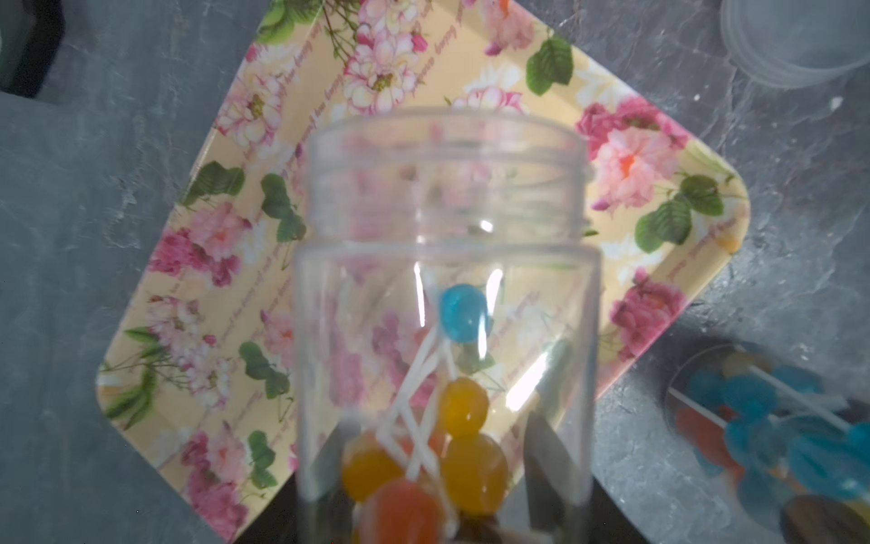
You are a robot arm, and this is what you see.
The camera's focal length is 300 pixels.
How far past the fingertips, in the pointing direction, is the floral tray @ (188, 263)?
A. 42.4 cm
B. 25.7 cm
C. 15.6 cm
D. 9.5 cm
D
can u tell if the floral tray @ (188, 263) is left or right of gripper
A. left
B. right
A
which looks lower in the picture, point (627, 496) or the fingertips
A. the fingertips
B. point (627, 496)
B
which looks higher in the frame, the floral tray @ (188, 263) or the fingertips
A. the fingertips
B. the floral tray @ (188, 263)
B
